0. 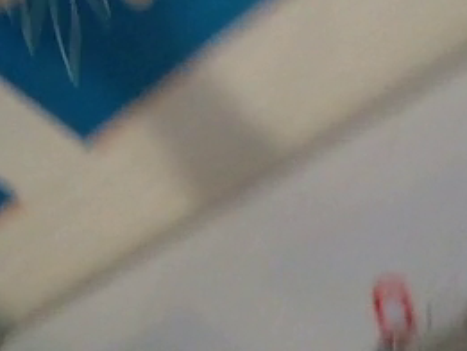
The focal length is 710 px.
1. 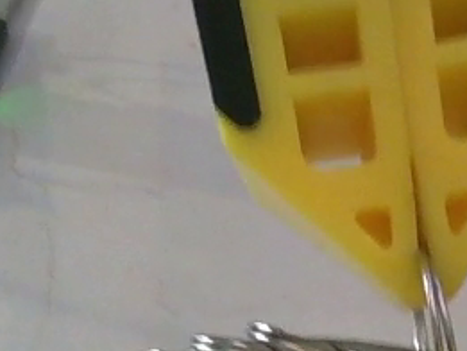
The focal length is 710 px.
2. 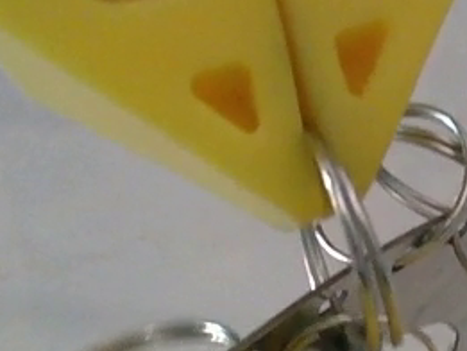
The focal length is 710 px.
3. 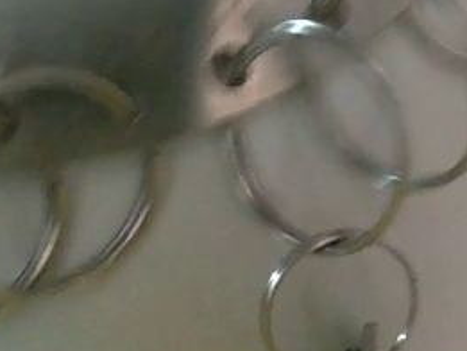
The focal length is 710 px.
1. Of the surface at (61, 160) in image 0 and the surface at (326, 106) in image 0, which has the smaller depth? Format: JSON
{"estimate": "surface at (326, 106) in image 0"}
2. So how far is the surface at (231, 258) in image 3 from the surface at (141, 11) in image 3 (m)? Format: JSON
{"estimate_m": 0.028}
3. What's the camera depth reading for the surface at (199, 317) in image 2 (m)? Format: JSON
{"estimate_m": 0.257}
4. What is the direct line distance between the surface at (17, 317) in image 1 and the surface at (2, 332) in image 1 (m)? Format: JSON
{"estimate_m": 0.009}
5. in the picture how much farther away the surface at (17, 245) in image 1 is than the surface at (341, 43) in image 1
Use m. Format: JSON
{"estimate_m": 0.256}
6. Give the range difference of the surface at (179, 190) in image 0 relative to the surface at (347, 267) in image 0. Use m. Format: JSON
{"estimate_m": 0.270}
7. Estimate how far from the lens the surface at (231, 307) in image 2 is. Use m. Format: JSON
{"estimate_m": 0.261}
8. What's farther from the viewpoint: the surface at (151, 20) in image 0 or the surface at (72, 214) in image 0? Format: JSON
{"estimate": "surface at (72, 214) in image 0"}
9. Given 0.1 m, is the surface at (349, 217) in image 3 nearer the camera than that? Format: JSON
{"estimate": true}
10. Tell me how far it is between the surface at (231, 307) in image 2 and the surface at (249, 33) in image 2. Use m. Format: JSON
{"estimate_m": 0.210}
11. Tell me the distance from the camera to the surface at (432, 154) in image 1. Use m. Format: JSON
{"estimate_m": 0.094}
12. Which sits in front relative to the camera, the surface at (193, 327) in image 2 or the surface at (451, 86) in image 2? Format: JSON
{"estimate": "surface at (193, 327) in image 2"}
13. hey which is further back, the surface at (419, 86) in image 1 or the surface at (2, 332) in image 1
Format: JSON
{"estimate": "surface at (2, 332) in image 1"}
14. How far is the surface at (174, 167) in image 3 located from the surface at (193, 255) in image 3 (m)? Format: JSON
{"estimate_m": 0.010}
